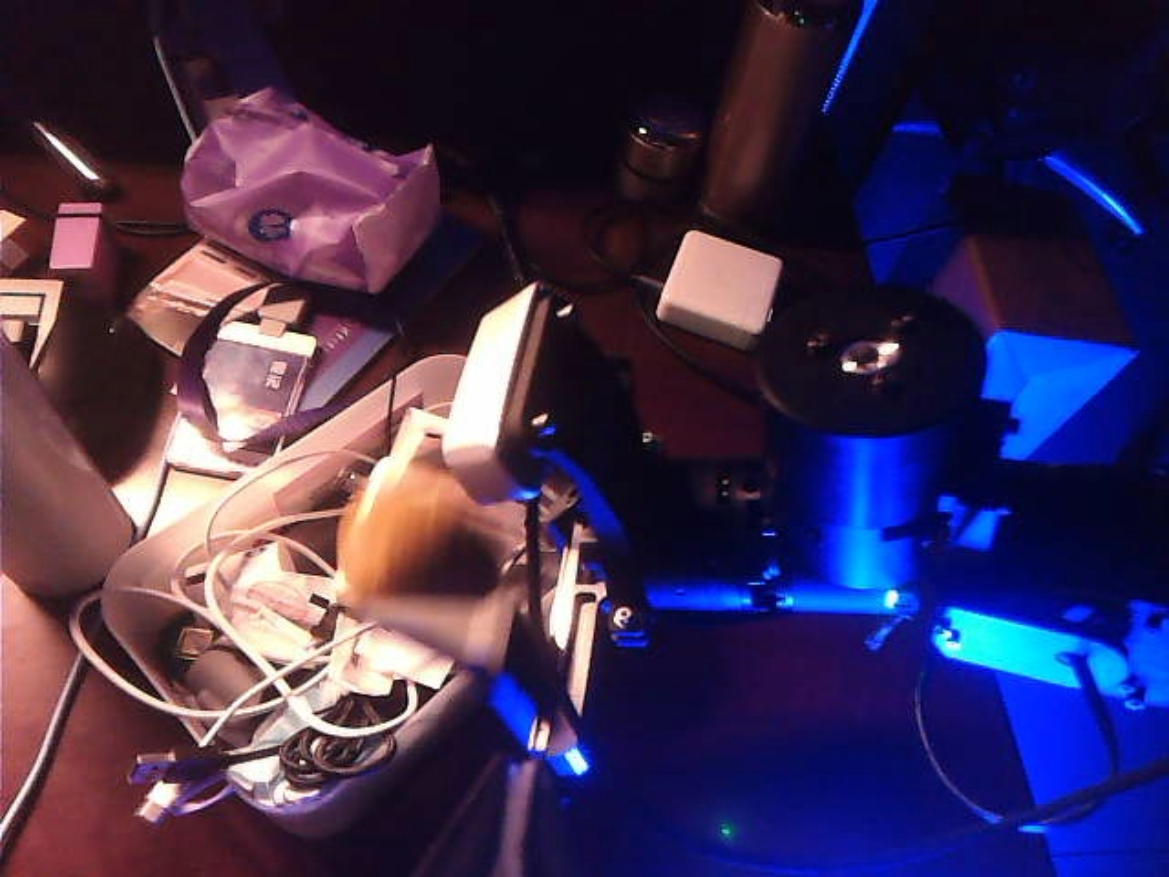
how far away is the purple bag from the camera in this shot
In mm, please. Number only. 523
How wide does the hand have to open to take the purple bag, in mm? Number only. 97
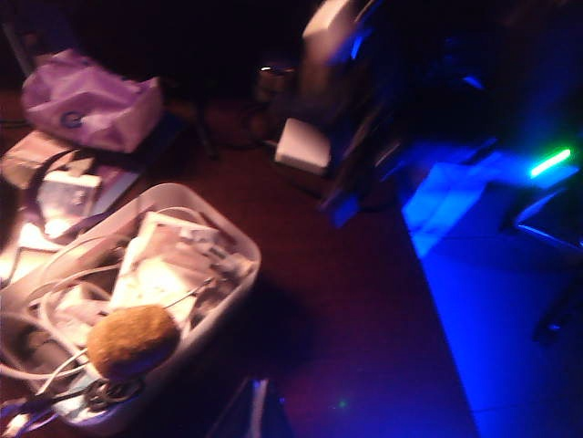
how far away is the purple bag from the camera in this shot
In mm, please. Number only. 503
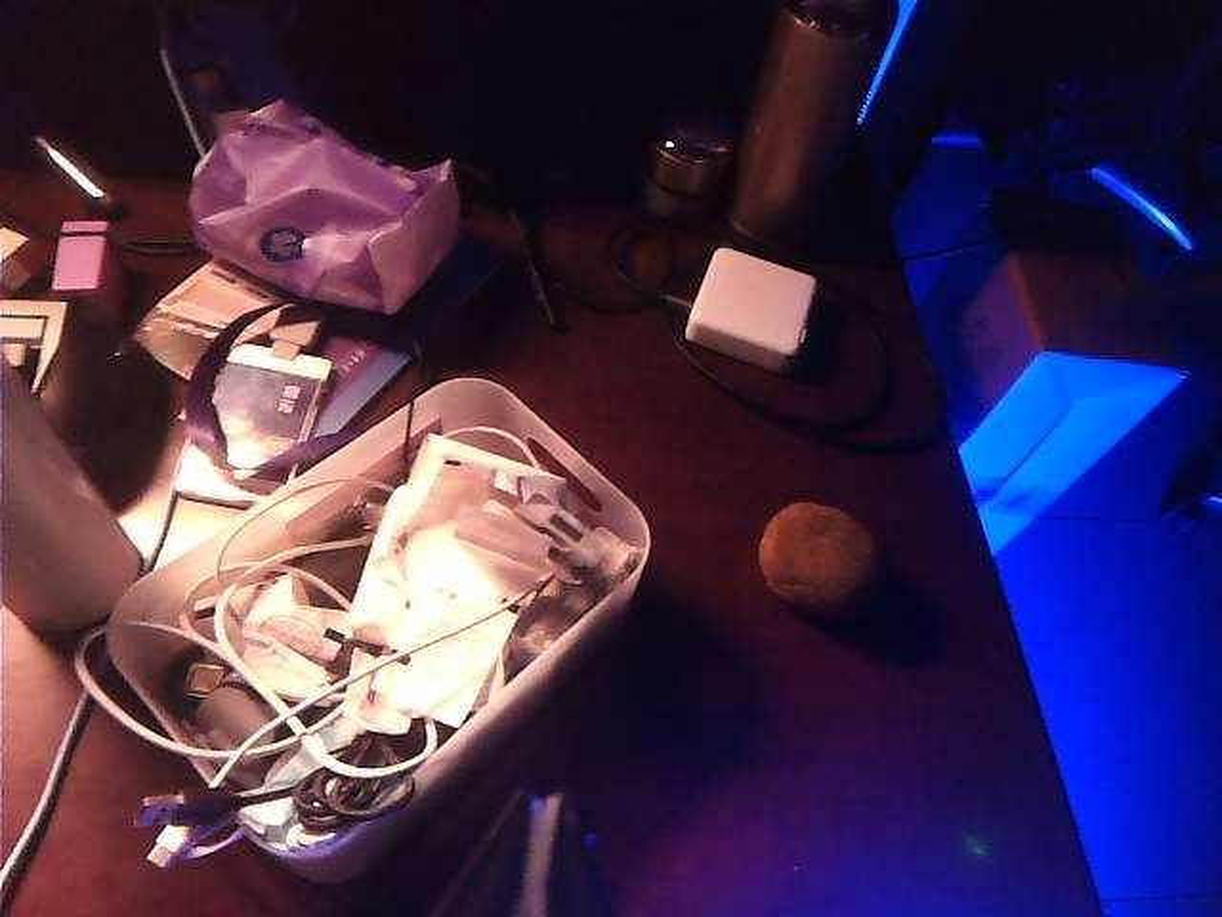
how far away is the purple bag from the camera in this shot
In mm, please. Number only. 525
